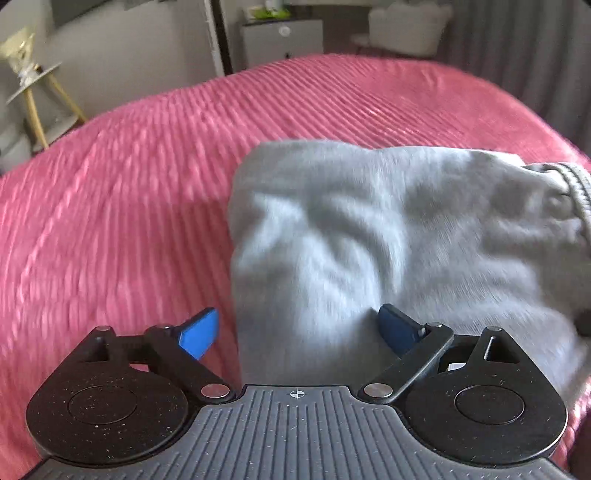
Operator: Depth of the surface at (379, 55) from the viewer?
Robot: 123.0 centimeters
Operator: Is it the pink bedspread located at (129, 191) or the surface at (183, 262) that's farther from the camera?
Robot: the pink bedspread located at (129, 191)
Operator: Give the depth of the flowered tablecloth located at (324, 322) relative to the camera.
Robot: no flowered tablecloth in this image
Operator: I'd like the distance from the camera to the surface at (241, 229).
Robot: 18.1 centimeters
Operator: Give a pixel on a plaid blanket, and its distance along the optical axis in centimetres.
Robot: not in frame
